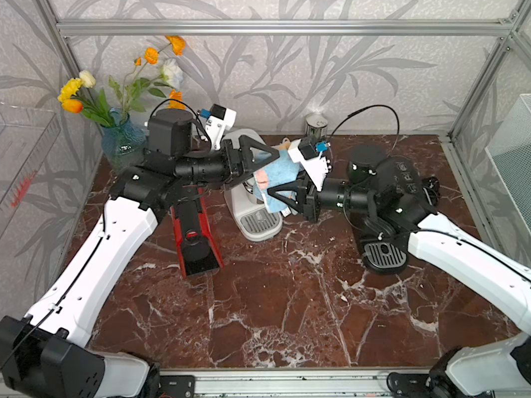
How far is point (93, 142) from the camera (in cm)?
121.1
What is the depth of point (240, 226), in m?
0.99
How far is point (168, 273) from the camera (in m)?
0.93
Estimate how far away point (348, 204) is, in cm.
62.8
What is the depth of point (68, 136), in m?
1.07
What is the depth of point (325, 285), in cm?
90.4
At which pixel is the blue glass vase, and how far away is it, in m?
(118, 140), 1.051 m
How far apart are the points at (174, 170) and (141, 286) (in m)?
0.48
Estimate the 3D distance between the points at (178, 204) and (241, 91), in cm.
47.9
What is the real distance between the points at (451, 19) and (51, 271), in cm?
125.1
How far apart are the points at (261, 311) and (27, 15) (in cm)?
89.8
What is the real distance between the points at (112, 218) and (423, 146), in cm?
102.8
